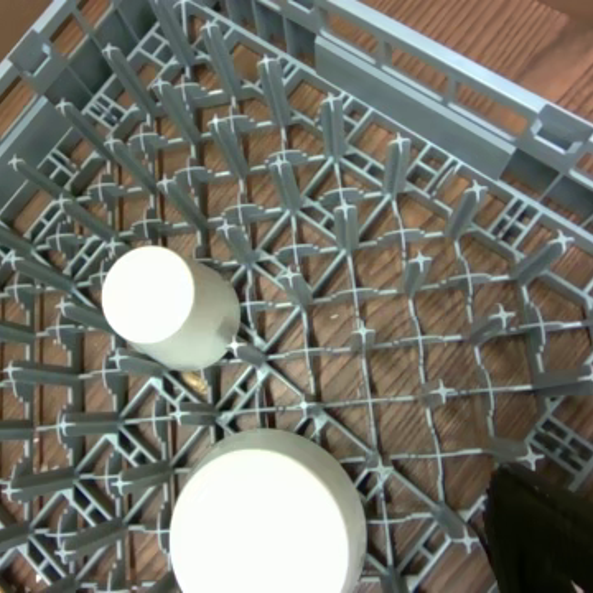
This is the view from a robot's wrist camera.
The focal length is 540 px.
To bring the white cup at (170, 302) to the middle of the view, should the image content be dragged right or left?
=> right
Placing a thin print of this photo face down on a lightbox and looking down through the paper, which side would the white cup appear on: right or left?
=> right
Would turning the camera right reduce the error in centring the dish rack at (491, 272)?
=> yes
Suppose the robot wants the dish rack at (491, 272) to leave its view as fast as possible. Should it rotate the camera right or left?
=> left
